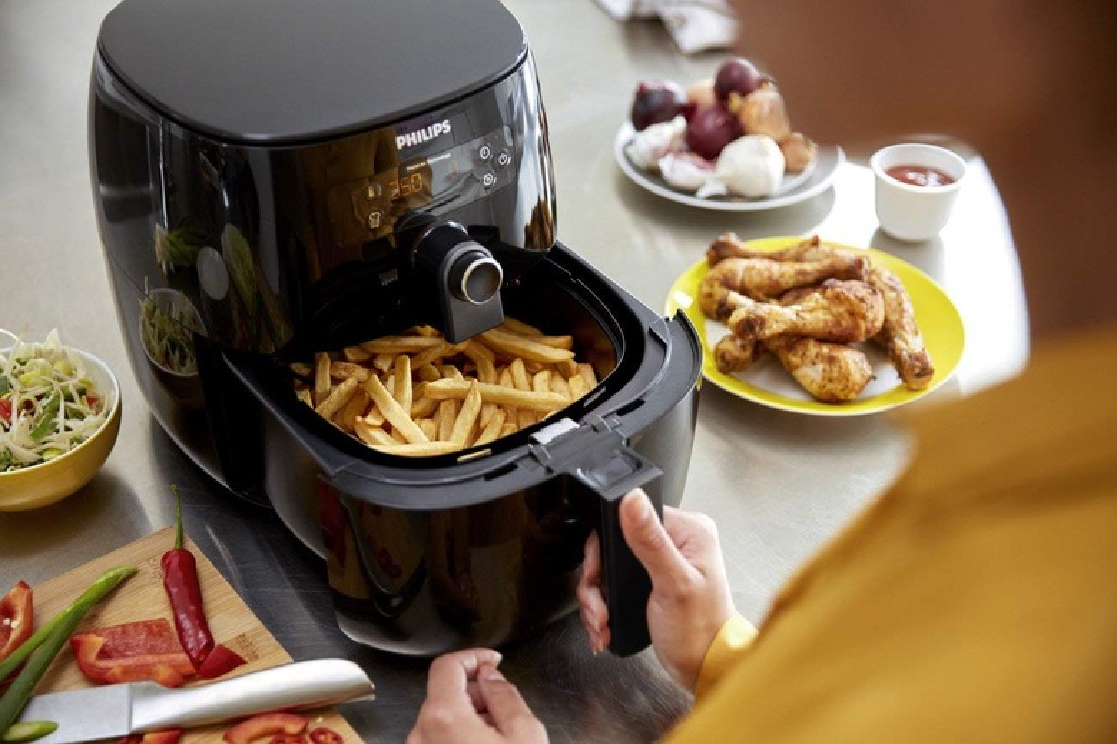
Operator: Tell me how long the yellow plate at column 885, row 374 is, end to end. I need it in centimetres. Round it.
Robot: 21 centimetres.
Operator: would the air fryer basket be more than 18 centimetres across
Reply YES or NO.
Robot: YES.
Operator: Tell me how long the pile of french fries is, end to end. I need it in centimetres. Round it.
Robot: 18 centimetres.
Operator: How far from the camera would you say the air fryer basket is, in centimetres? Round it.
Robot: 107 centimetres.
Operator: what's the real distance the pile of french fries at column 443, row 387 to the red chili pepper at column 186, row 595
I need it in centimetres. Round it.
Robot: 20 centimetres.
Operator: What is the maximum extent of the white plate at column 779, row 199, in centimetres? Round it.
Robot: 17 centimetres.
